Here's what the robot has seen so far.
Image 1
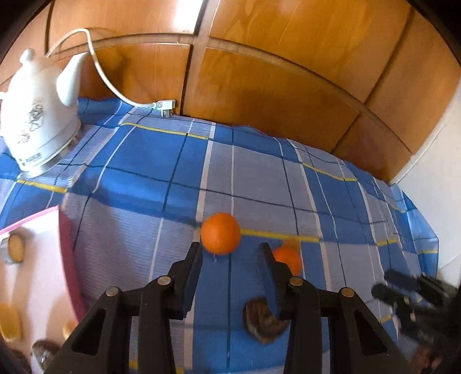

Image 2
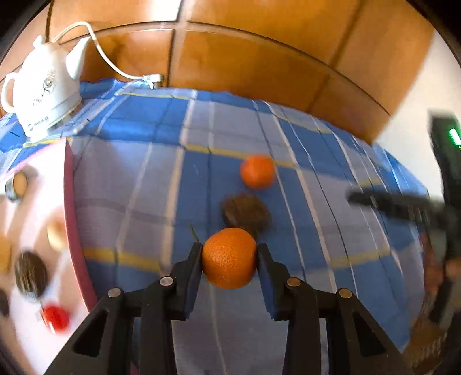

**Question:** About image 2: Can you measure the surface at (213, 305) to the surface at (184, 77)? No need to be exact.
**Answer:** About 17 in.

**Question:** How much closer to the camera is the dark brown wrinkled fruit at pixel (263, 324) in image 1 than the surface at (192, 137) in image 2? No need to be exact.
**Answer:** 4 in.

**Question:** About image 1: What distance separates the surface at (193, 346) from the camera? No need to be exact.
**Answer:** About 5 in.

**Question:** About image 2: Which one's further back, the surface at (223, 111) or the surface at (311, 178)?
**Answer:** The surface at (223, 111).

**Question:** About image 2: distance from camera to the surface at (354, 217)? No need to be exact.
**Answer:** About 9 in.

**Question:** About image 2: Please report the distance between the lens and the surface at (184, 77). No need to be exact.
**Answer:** About 13 in.

